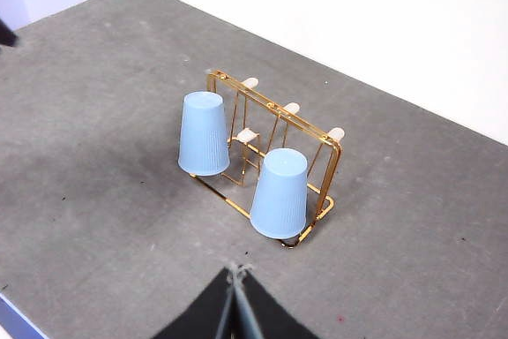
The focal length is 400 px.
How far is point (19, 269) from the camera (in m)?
0.545
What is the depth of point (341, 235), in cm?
61.8
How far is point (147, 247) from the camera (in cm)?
58.2
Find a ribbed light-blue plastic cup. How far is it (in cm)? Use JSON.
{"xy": [205, 152], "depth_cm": 55.6}
